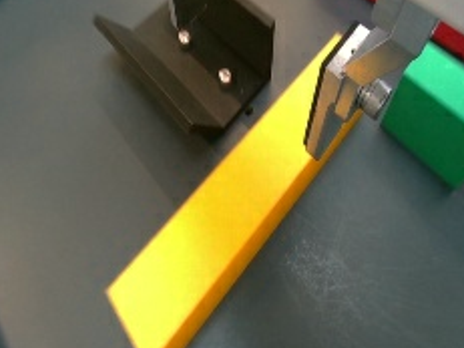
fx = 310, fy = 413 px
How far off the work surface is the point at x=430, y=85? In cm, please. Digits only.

4.5

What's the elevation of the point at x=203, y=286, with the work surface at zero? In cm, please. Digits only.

3.7

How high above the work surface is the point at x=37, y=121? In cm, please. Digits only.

0.0

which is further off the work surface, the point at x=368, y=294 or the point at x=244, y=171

point at x=244, y=171

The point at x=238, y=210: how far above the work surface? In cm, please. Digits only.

3.7

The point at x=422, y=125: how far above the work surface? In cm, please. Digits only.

2.3

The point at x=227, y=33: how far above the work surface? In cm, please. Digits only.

1.9

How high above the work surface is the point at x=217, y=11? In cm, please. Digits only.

3.0

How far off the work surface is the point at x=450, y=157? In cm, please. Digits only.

1.7

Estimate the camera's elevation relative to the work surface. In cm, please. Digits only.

20.5

